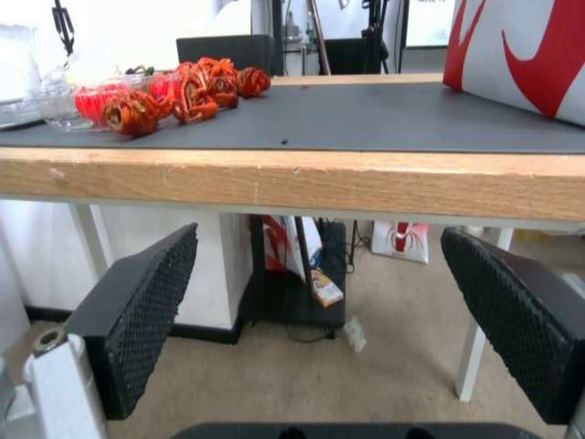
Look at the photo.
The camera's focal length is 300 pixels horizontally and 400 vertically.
At what distance from the camera does the spot at pixel (392,327) appear?
Answer:
120.8 centimeters.
What's the distance to the spot at pixel (428,57) from the camera position?
Answer:
244.8 centimeters.
Which is further off, the spot at pixel (345,153) or the spot at pixel (156,420)?
Answer:
The spot at pixel (156,420).
How far apart, point to point, are the spot at pixel (156,420) and the spot at pixel (563,28)?
Answer:
111.3 centimeters.
